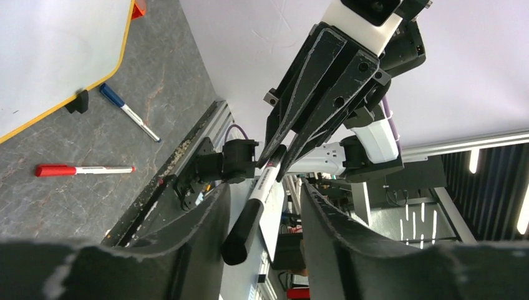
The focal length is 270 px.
Distance the end effector must still advance to draw even with the marker at pixel (47, 170)?
[A] 9.7 cm
[B] 40.4 cm
[C] 19.8 cm
[D] 82.3 cm
[A] 9.7 cm
How far forward is the yellow strip, measured from the fingertips along where the gripper points?
[A] 26.5 cm
[B] 17.4 cm
[B] 17.4 cm
Looking at the image, is the yellow strip situated on the gripper's left or right?
[A] right
[B] left
[B] left
